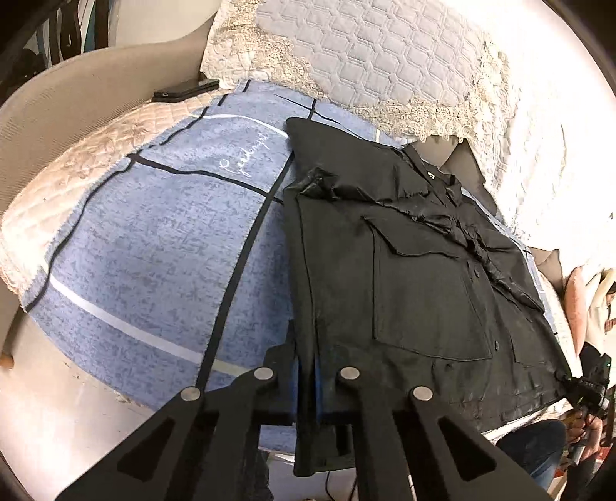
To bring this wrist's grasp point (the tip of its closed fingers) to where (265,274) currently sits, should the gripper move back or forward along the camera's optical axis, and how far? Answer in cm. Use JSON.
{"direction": "forward", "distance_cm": 4.8}

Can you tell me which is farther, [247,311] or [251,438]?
[247,311]

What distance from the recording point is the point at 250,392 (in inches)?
2.68

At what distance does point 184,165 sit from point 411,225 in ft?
0.957

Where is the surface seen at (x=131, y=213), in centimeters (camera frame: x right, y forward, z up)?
(-14.9, 16.2, 4.4)

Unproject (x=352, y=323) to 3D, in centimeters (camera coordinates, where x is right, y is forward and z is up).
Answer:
(3.7, 17.7, -4.5)

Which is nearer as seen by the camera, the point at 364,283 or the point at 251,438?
the point at 251,438

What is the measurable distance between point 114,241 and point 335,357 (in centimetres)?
17.9

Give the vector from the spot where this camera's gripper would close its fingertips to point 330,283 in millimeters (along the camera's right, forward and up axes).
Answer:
(22, 62, 19)

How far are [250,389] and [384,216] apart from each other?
0.873 ft

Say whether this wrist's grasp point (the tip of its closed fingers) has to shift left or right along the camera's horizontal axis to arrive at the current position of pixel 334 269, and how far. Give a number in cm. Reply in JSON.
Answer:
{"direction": "right", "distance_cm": 2.6}

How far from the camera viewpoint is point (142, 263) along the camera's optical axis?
145 mm

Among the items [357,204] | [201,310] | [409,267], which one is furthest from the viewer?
[357,204]

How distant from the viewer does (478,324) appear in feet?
0.787

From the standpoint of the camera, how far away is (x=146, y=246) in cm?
15.2

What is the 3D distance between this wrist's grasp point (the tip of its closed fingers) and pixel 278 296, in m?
0.047

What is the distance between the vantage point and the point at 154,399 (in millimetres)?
101

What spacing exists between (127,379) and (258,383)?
99 mm

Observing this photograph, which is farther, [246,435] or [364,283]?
[364,283]

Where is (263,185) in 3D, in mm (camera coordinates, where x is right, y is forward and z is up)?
(-43, 239, 83)

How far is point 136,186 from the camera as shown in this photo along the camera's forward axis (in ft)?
0.587

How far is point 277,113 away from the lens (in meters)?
0.368

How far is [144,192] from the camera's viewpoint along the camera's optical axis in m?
0.179

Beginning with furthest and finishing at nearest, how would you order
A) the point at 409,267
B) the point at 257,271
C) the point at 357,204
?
the point at 357,204
the point at 409,267
the point at 257,271

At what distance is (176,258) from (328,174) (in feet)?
0.629

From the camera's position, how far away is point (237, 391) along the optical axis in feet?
0.224

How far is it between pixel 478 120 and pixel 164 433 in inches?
30.79
